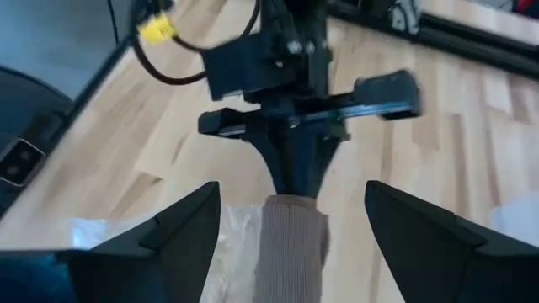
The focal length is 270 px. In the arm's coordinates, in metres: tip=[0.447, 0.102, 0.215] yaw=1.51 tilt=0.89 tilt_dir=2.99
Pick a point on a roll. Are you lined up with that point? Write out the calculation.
Roll: at (290, 244)
Spot straight below the gripper: (268, 243)
Error right in the image: about 0.014 m
Error up in the image: about -0.002 m
Image right, in the arm's axes = (cos(yaw), sin(yaw)) = (cos(1.51), sin(1.51)) = (0.061, 0.998)
Image up, in the arm's axes = (-sin(yaw), cos(yaw)) = (-0.998, 0.061)
Move = error right * image right + error up * image up = 0.014 * (0.061, 0.998) + (-0.002) * (-0.998, 0.061) = (0.003, 0.014) m
Target = tip + move = (0.447, 0.102) + (0.003, 0.014) = (0.450, 0.116) m
Length of the move = sqrt(0.003^2 + 0.014^2) = 0.014 m
Lined up (within 0.02 m)? 0.014 < 0.02, so yes
